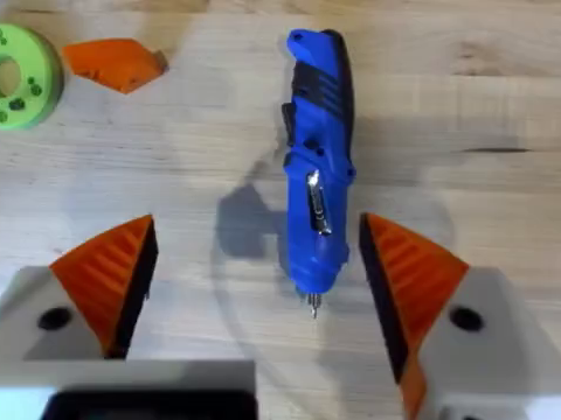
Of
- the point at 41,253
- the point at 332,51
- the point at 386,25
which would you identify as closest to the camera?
the point at 332,51

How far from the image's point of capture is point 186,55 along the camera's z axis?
357 millimetres

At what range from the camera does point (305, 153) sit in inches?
12.73

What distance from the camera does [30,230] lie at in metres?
0.376

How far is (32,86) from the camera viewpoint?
0.343 meters

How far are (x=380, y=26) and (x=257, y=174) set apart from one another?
156 mm

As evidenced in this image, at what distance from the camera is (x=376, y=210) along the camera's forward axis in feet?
1.198

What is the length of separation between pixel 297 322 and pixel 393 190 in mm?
140

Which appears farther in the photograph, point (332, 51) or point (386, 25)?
point (386, 25)

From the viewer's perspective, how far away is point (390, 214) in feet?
1.197

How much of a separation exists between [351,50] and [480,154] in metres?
0.135

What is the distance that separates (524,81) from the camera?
0.352m

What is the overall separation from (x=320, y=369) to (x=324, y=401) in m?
0.030

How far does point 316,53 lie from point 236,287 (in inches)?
8.06

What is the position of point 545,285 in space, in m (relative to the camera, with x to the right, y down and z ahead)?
(0.216, 0.062, 0.368)

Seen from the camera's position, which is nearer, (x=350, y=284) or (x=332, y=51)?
(x=332, y=51)

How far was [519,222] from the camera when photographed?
0.363m

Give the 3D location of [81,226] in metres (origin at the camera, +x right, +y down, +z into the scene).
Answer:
(-0.180, 0.015, 0.374)

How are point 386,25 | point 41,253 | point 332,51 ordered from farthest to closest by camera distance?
point 41,253, point 386,25, point 332,51

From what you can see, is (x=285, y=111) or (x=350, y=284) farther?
(x=350, y=284)

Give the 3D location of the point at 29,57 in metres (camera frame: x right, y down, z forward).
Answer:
(-0.209, -0.127, 0.340)

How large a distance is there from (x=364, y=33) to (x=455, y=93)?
3.48 inches

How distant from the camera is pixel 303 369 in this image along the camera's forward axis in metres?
0.382
